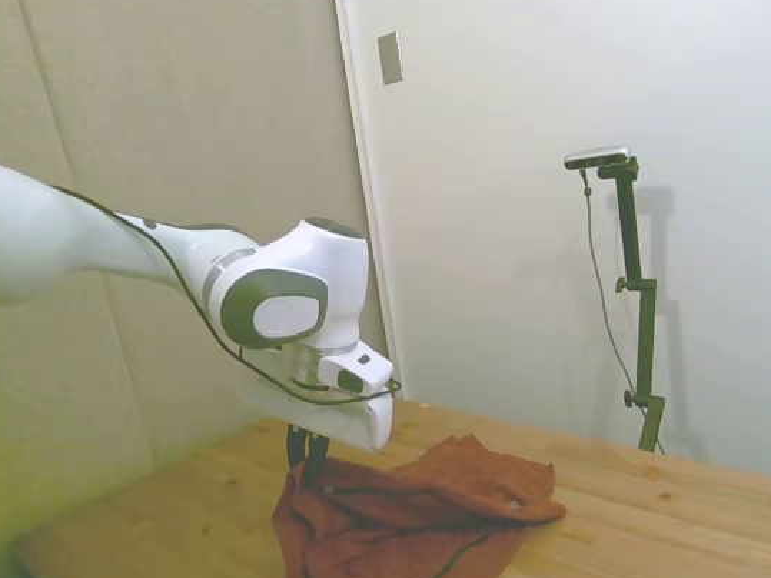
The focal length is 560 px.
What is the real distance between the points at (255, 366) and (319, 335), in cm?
12.4
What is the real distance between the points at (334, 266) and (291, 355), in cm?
12.2
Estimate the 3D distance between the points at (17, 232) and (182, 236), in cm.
21.0
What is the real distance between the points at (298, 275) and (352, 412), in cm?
18.9
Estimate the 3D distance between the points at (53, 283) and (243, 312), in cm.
15.6
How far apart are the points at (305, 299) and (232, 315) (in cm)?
7.2
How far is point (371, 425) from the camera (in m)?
0.657
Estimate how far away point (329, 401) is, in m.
0.674
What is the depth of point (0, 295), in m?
0.409
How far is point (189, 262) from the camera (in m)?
0.604
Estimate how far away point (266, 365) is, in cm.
68.7
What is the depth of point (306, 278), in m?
0.573
